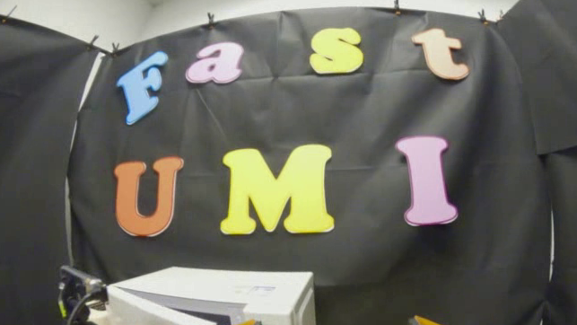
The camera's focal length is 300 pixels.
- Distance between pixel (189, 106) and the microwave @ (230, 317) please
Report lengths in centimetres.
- Around 81.7 centimetres
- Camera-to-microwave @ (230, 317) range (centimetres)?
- Around 41.8 centimetres
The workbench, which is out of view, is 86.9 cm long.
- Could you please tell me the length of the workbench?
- The workbench is 86.9 cm long.
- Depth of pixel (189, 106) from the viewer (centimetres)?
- Around 98.6 centimetres
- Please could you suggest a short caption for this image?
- A cheerful display of bright letters against a dark curtain.
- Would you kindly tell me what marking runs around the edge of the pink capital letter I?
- A darker purple outline
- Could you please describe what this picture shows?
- Colourful cut-out letters spelling "Fast UMI" are fixed to a black backdrop held up by clips, with a white box-shaped appliance below them.
